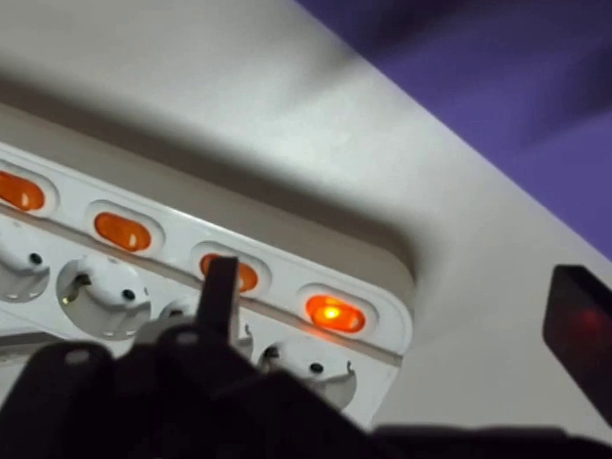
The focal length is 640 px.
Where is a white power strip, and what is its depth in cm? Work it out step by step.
Position in the image: (0, 225)
Edges: (9, 314), (78, 134)
Apparent size = √((78 - 9)² + (314 - 134)²) = 193 px
Real size ≈ 8.1 cm
Depth = focal length · real size / apparent size = 640 · 8.1 / 193 = 26.9 cm
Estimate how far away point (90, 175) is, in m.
0.240
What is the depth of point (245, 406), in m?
0.091
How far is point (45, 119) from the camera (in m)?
0.268
